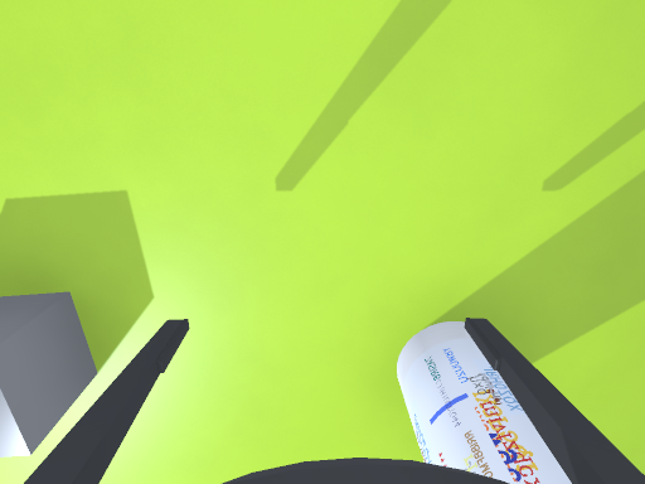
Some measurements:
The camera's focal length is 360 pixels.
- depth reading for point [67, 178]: 6.2 in
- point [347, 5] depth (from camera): 5.4 in
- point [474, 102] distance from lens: 5.9 in
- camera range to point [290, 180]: 6.3 in
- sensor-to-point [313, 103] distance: 5.9 in
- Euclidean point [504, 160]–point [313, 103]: 3.4 in
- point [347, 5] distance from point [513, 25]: 2.6 in
